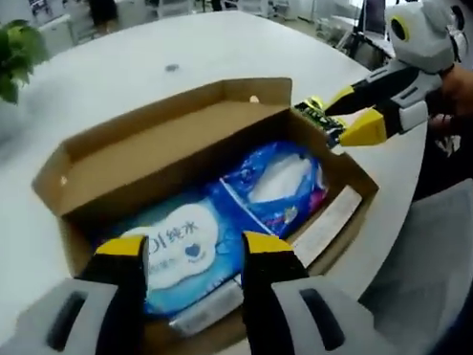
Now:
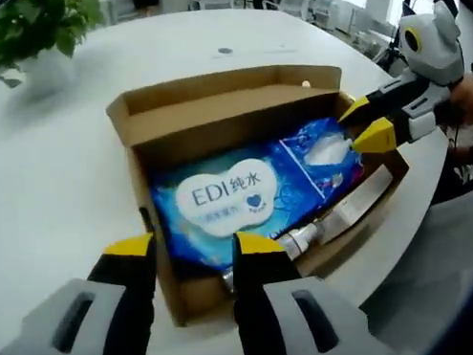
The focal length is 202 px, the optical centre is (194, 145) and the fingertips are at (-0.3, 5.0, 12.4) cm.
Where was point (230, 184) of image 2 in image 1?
[167, 235]
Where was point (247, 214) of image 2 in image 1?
[186, 265]
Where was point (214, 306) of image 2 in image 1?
[164, 348]
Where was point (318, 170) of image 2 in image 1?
[266, 207]
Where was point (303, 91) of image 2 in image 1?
[249, 112]
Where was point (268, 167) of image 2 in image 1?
[207, 211]
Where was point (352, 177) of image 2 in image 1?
[309, 207]
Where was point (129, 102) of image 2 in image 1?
[69, 150]
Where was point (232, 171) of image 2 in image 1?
[169, 221]
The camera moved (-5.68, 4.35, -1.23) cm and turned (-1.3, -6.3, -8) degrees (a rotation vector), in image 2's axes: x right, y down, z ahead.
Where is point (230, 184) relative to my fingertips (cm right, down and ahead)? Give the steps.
Same point in image 1: (167, 235)
Lens distortion: too large to triangulate
Estimated depth ≈ 20.7 cm
Right of the camera = (x − centre x) × depth / focal length = (230 − 194) × 20.7 / 202 = 3.7 cm
Down from the camera = (y − centre y) × depth / focal length = (184 − 145) × 20.7 / 202 = 4.0 cm
From the fingertips = (right, down, depth) − fingertips = (3.7, 4.0, 20.7) − (-0.3, 5.0, 12.4) = (4.0, -1.0, 8.3) cm
Would the fingertips close on that exact spot? no
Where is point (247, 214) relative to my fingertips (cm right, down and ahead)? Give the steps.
Same point in image 1: (186, 265)
Lens distortion: too large to triangulate
Estimated depth ≈ 18.8 cm
Right of the camera ≈ 5.2 cm
Down from the camera ≈ 6.8 cm
From the fingertips = (right, down, depth) − fingertips = (5.2, 6.8, 18.8) − (-0.3, 5.0, 12.4) = (5.5, 1.8, 6.4) cm
Would the fingertips close on that exact spot? no
